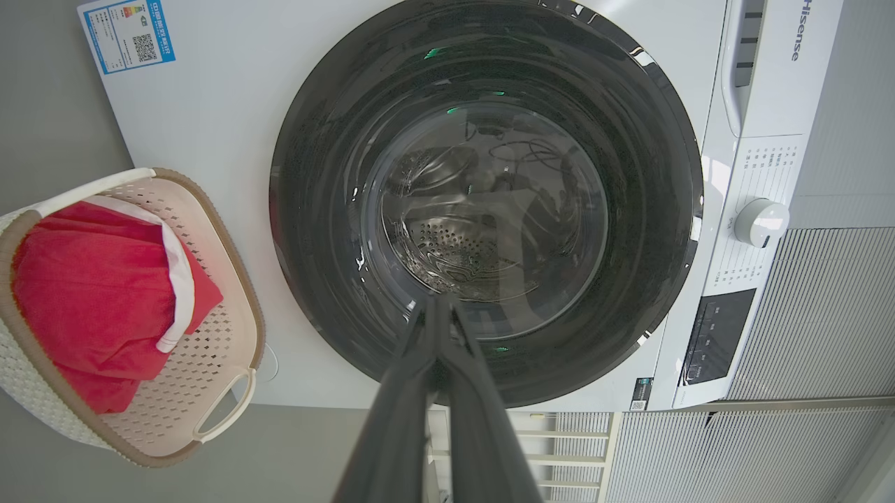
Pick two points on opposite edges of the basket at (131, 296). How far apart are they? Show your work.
True size ≈ 23.5 cm
Endpoints: (131, 170), (131, 460)
Size in the image = 460 - 170 = 290 px
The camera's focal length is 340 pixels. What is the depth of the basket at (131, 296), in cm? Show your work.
Depth = focal length × true size / size in the image = 340 × 23.5 / 290 = 27.6 cm
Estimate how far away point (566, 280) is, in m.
0.41
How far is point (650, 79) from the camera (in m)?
0.30
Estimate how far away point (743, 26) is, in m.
0.29
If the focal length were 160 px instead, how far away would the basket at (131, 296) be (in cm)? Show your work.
Depth = focal length × true size / size in the image = 160 × 23.5 / 290 = 13.0 cm
